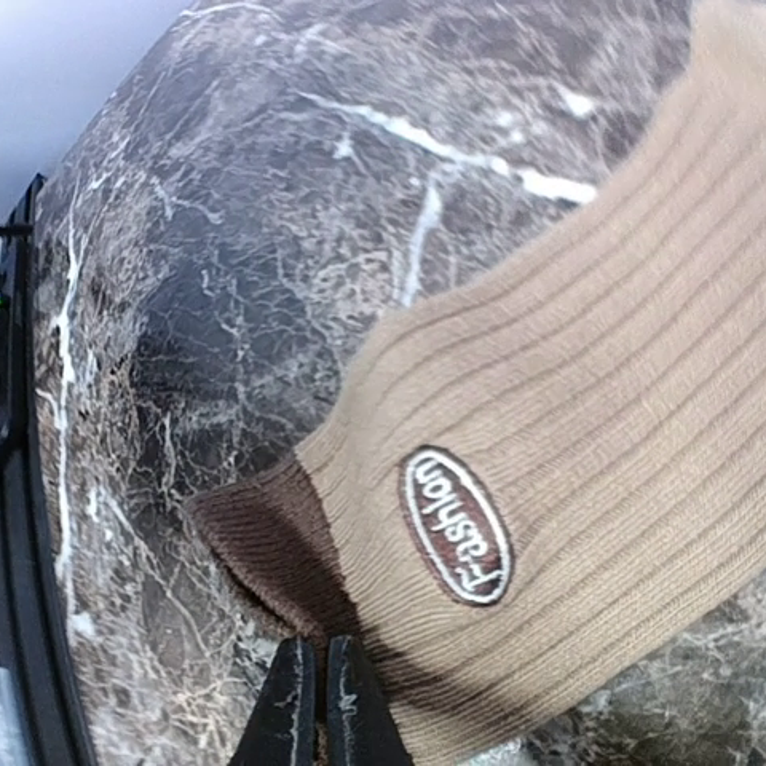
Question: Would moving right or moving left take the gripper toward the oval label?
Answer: right

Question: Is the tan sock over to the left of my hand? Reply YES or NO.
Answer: NO

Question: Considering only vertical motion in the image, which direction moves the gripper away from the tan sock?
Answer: down

